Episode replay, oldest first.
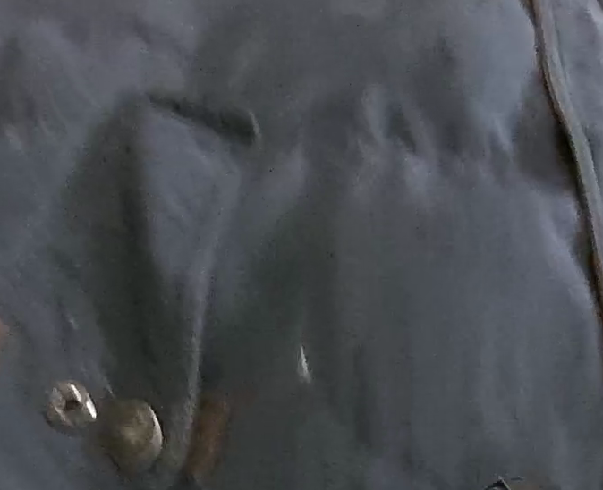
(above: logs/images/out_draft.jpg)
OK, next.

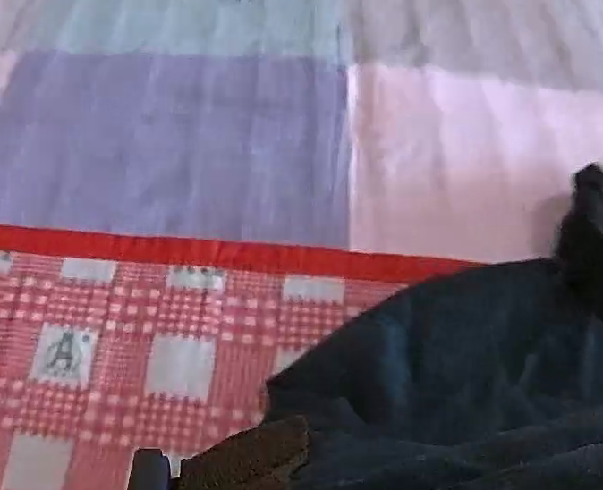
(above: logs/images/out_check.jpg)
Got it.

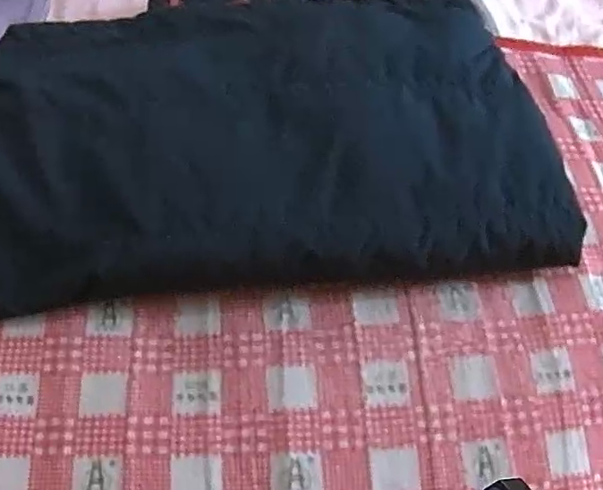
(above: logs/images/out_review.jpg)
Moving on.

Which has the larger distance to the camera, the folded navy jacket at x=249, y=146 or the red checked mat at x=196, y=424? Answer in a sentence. Between the folded navy jacket at x=249, y=146 and the red checked mat at x=196, y=424, the more distant from the lens is the folded navy jacket.
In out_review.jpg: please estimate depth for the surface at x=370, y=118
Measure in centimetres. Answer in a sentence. Looking through the camera, the surface at x=370, y=118 is about 59.0 cm away.
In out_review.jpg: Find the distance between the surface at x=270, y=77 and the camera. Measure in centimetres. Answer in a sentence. The range from the camera to the surface at x=270, y=77 is 60.7 cm.
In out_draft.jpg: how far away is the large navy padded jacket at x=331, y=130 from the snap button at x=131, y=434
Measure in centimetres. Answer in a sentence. The Euclidean distance from the snap button at x=131, y=434 to the large navy padded jacket at x=331, y=130 measures 11.9 cm.
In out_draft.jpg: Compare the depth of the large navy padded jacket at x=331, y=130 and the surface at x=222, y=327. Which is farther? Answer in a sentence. Of the two, the large navy padded jacket at x=331, y=130 and the surface at x=222, y=327, the farther is the large navy padded jacket at x=331, y=130.
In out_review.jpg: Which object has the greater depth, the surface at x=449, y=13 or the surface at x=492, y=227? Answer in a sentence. Seen from the camera, of the surface at x=449, y=13 and the surface at x=492, y=227 the further one is the surface at x=449, y=13.
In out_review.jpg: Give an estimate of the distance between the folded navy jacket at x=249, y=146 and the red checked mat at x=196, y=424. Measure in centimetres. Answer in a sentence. Between the folded navy jacket at x=249, y=146 and the red checked mat at x=196, y=424, the distance is 26.2 cm.
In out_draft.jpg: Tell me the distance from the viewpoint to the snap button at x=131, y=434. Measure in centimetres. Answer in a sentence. The z-distance from the camera to the snap button at x=131, y=434 is 14.7 cm.
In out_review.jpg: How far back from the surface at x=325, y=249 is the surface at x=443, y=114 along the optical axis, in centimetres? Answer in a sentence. The surface at x=443, y=114 is more remote from the camera than the surface at x=325, y=249 by 9.6 cm.
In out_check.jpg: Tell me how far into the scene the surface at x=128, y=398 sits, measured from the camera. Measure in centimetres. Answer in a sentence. The distance from the camera to the surface at x=128, y=398 comes out to 33.0 cm.
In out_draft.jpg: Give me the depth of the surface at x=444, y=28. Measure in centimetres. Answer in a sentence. The photo places the surface at x=444, y=28 at a depth of 22.8 cm.
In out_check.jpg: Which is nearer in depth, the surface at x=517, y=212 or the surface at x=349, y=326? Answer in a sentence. Checking the surface at x=517, y=212 against the surface at x=349, y=326, the one with less depth is the surface at x=349, y=326.
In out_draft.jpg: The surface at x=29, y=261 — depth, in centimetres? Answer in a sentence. Looking through the camera, the surface at x=29, y=261 is about 16.5 cm away.
